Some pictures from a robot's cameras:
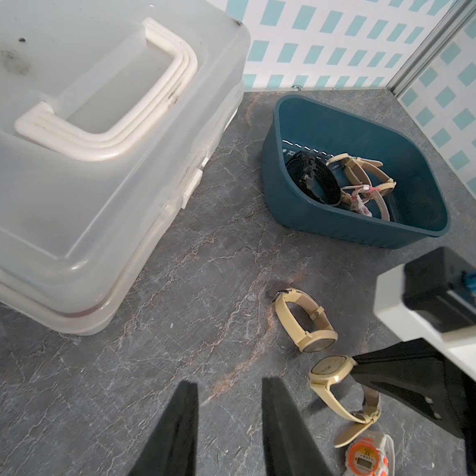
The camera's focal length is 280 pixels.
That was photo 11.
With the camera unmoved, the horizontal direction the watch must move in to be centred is left.
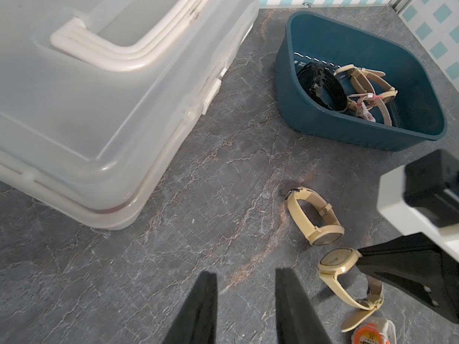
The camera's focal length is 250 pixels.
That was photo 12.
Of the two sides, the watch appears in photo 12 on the right.
